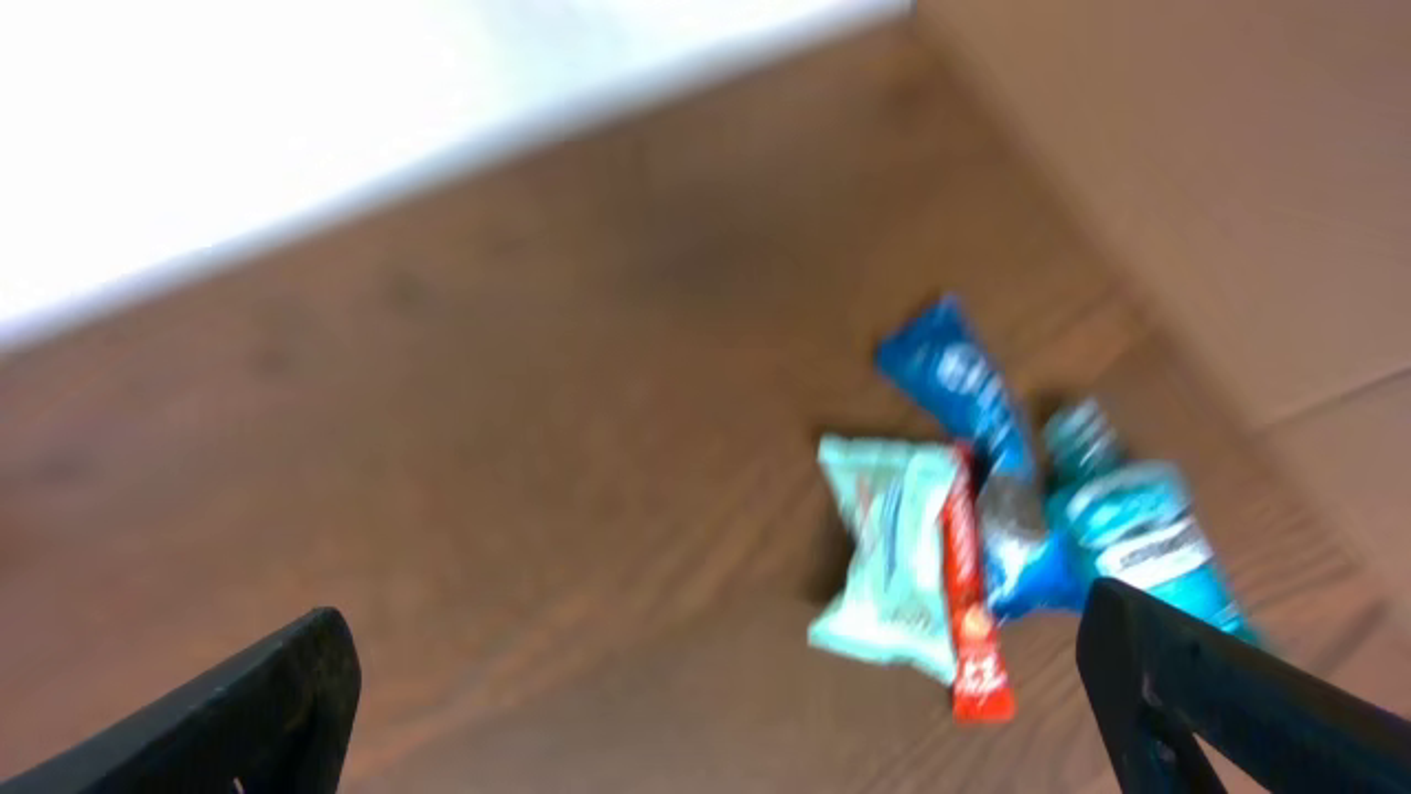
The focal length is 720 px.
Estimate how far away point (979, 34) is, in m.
0.562
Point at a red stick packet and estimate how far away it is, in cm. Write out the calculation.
Pixel: (982, 693)
Edge pixels: (966, 452), (985, 719)
Size in pixels = sqrt((985 - 966)**2 + (719 - 452)**2) = 268 px
Actual size ~ 15.6 cm
Depth = focal length * actual size / size in pixels = 720 * 15.6 / 268 = 41.9 cm
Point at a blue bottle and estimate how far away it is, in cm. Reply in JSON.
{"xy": [1118, 503], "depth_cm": 41.4}
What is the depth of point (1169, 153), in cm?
45.7
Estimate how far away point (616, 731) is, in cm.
40.1
